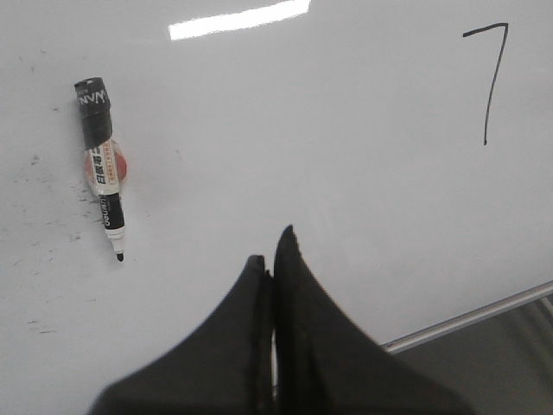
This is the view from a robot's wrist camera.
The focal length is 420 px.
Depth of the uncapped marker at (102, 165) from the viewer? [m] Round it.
About 0.30 m
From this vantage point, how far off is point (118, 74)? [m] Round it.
About 0.31 m
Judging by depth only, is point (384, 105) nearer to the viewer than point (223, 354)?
No
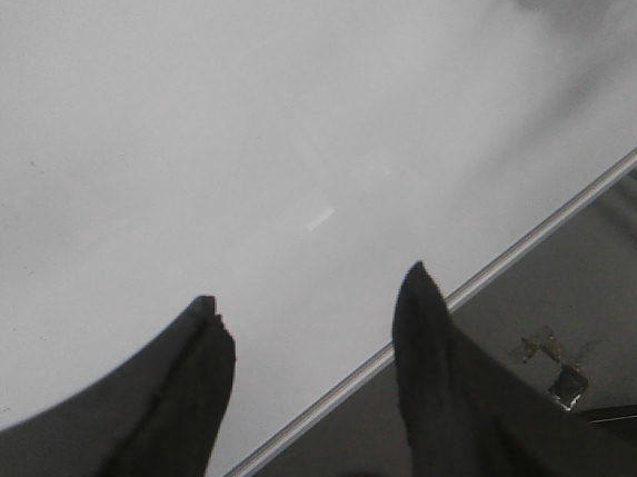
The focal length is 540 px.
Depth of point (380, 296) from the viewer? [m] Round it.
About 0.41 m
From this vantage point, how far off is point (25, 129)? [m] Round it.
About 0.26 m
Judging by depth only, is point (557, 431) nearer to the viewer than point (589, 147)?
Yes
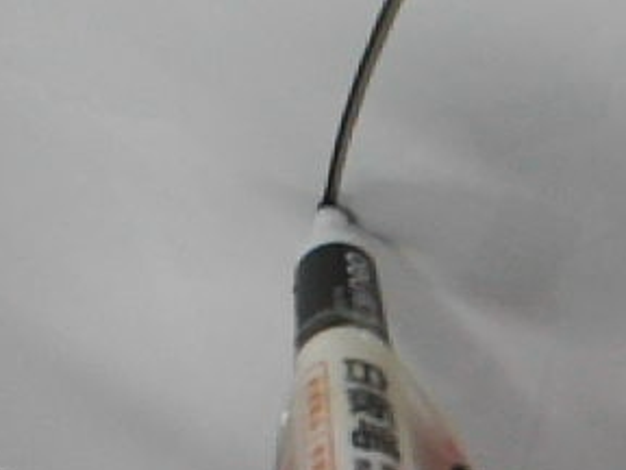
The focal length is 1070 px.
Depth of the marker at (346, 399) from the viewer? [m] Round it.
About 0.14 m
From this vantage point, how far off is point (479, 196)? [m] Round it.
About 0.20 m
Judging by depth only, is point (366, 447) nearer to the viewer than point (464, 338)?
Yes
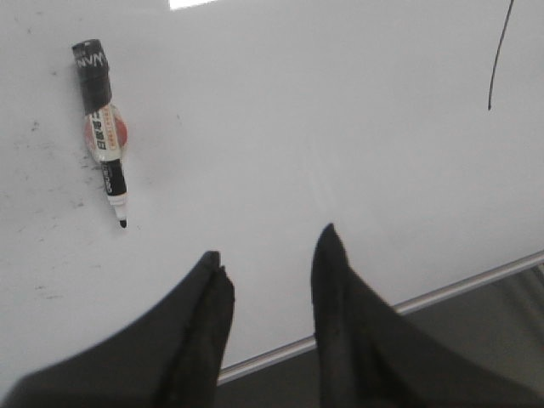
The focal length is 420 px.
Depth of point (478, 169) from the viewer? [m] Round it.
About 0.43 m
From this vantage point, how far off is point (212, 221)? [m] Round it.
About 0.37 m
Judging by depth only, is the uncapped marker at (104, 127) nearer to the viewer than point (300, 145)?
Yes
